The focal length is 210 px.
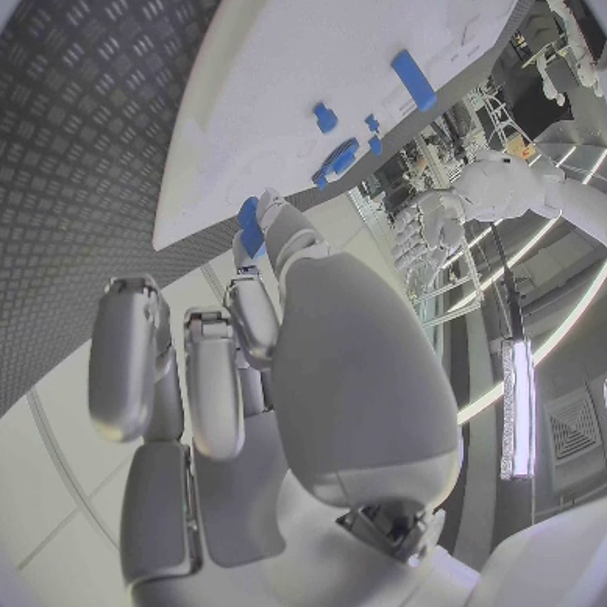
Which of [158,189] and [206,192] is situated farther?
[206,192]

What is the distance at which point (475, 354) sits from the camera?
222.0 cm

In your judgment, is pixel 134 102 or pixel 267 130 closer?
pixel 134 102

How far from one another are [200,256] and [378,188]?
1.888 m

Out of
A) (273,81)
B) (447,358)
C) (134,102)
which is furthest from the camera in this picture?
(447,358)

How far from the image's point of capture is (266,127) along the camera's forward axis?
115mm

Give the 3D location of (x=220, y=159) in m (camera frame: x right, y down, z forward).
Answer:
(-0.054, -0.074, 0.118)

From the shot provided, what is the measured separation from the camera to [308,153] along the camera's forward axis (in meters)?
0.201

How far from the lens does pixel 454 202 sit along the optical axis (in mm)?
294

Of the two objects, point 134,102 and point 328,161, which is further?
point 328,161

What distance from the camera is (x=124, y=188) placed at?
8.7 cm

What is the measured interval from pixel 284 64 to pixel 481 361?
3.088 metres

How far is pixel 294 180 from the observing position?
0.835 feet

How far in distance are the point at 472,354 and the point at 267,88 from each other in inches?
125.79

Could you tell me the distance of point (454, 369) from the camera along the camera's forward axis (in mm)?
2368

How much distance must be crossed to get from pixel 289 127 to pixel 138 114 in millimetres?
103

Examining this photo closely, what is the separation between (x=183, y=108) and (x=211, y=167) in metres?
0.047

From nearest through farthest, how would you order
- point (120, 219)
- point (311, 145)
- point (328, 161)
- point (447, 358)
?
point (120, 219) → point (311, 145) → point (328, 161) → point (447, 358)

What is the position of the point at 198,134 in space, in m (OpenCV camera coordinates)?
(-0.054, -0.069, 0.087)

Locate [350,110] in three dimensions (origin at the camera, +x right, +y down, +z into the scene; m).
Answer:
(0.045, -0.144, 0.161)

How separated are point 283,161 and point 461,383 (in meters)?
2.973

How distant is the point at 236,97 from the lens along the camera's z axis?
0.255ft

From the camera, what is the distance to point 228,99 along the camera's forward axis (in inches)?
3.00
